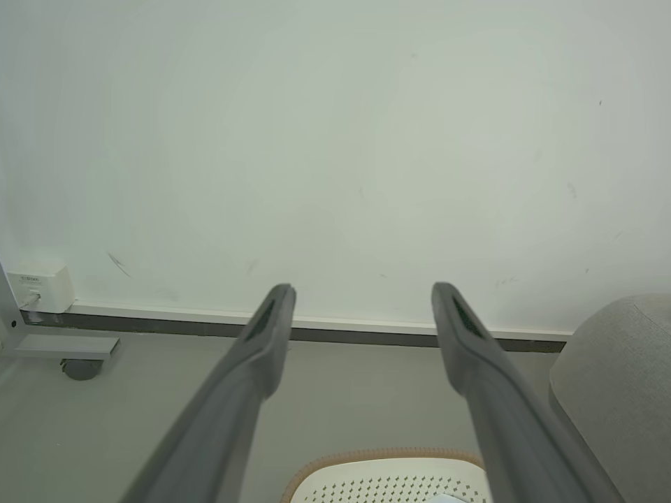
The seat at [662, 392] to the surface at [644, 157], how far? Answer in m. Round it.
0.47 meters.
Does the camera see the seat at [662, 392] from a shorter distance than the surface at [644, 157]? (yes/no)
Yes.
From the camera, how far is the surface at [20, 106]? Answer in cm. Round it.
57 centimeters.
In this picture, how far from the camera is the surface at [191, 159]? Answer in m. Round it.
0.62 meters.
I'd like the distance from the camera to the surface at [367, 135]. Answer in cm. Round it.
61 centimeters.
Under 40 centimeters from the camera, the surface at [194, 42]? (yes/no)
No.
